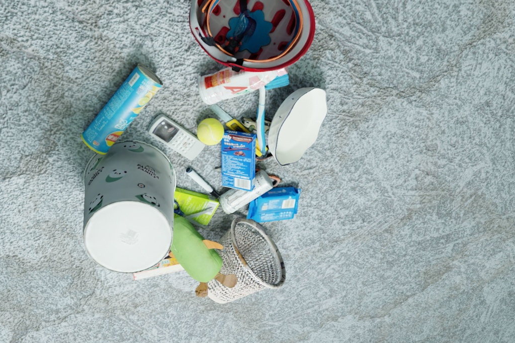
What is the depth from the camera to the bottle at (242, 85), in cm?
101.2
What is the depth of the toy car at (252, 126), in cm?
115.2
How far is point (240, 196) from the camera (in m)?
1.215
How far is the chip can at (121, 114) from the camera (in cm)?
102.0
